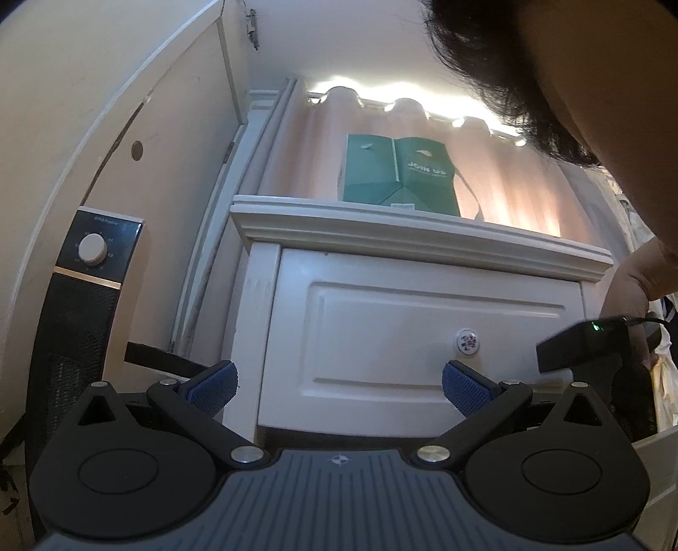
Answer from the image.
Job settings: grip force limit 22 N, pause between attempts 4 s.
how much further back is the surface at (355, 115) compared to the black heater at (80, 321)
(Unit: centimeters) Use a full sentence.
The camera's distance to the surface at (355, 115) is greater than its distance to the black heater at (80, 321) by 81.1 centimeters.

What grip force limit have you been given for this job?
My grip force limit is 22 N.

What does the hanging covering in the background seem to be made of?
Thin fabric

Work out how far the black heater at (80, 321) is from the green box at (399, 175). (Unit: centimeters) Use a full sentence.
The segment joining the black heater at (80, 321) and the green box at (399, 175) has a length of 46.0 centimeters.

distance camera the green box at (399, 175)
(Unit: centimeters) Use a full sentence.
From the viewpoint of this photo, the green box at (399, 175) is 42.9 centimeters away.

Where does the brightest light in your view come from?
Above the curtain

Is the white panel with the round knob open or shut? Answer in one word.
Shut

